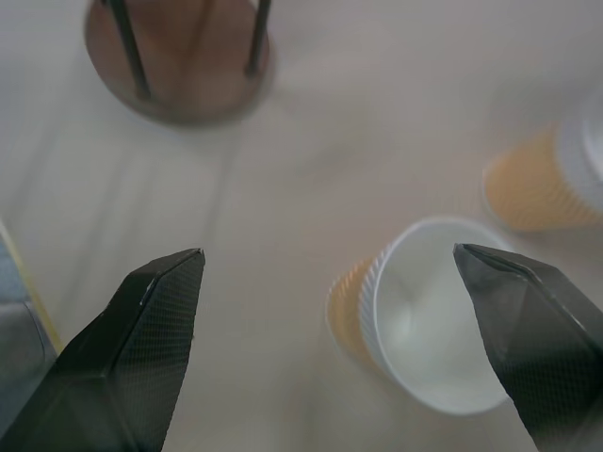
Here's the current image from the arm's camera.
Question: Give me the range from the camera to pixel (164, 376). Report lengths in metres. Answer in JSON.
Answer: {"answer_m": 0.072}

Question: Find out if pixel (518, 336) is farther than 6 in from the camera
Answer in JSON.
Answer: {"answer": false}

